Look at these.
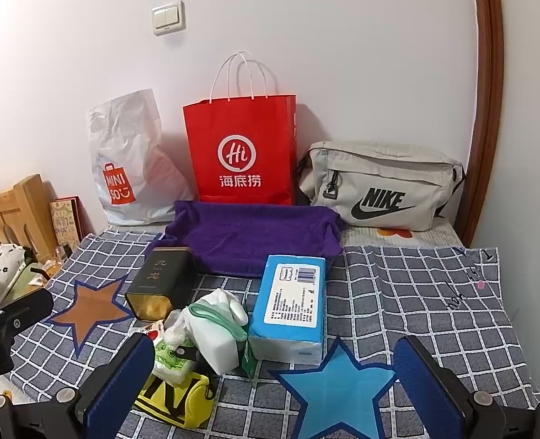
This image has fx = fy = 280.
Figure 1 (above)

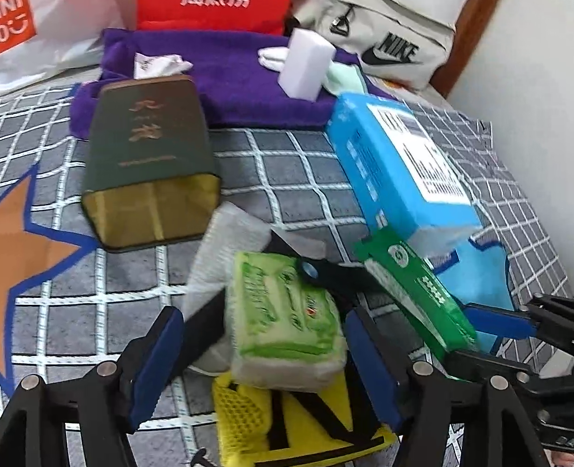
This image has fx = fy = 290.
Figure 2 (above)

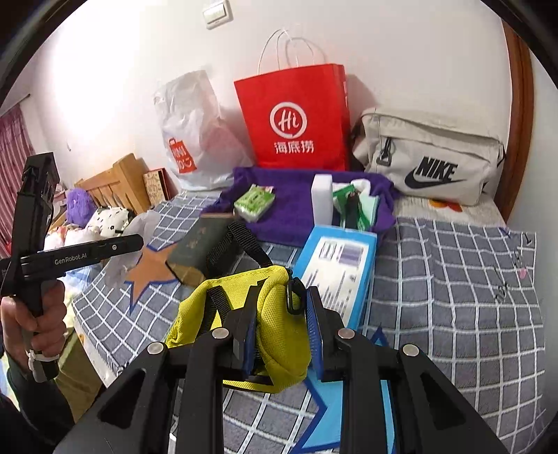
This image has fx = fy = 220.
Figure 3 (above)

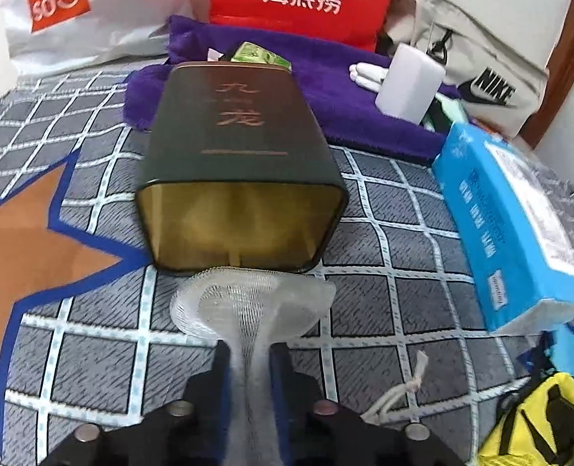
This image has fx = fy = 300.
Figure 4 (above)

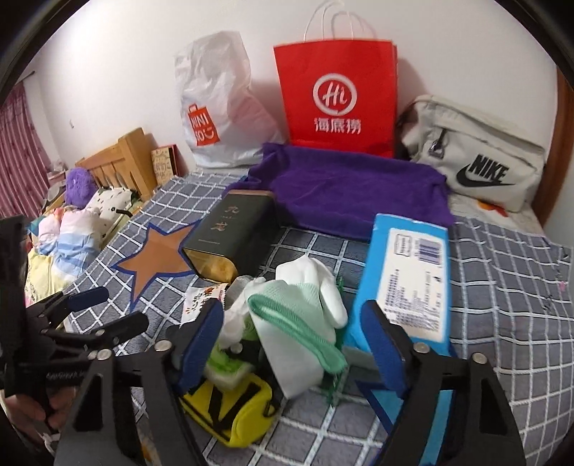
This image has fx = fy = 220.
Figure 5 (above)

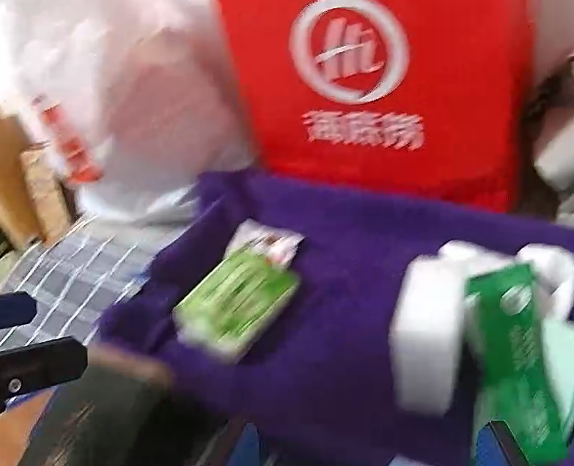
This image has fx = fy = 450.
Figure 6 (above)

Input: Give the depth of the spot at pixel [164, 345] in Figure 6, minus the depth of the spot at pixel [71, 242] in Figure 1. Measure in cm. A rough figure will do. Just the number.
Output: -56
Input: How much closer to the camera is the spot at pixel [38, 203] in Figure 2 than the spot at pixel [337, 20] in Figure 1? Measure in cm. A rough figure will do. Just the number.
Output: 37
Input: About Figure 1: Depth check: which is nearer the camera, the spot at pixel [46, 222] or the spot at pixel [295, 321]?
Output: spot at pixel [295, 321]
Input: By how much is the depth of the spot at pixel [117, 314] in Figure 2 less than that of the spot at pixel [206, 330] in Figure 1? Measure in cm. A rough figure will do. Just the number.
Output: 14
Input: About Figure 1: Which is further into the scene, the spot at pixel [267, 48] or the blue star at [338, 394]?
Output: spot at pixel [267, 48]
